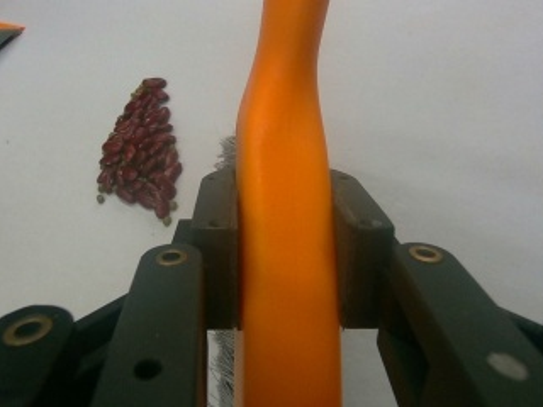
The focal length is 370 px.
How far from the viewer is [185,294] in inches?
2.41

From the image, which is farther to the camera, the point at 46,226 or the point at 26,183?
the point at 26,183

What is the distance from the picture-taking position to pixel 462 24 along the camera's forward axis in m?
0.25

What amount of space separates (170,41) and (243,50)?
6.6 centimetres

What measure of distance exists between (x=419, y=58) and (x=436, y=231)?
121 millimetres

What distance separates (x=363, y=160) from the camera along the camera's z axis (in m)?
0.20

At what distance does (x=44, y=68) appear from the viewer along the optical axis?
30.1 cm

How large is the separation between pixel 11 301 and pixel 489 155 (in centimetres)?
26.6

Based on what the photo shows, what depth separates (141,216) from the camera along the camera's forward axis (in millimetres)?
208

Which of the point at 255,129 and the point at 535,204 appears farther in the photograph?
the point at 535,204

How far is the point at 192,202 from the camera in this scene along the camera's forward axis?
20.8 centimetres

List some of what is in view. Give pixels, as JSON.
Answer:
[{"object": "handle", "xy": [287, 236]}]

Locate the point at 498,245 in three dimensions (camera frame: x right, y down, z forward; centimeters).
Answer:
(10.1, 1.9, 17.1)

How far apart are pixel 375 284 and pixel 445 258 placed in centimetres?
1.4

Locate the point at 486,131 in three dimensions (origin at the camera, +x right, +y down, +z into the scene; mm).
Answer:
(113, -38, 202)

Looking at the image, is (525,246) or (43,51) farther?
(43,51)

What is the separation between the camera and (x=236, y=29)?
284 millimetres

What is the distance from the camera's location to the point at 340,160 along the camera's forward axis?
207 millimetres
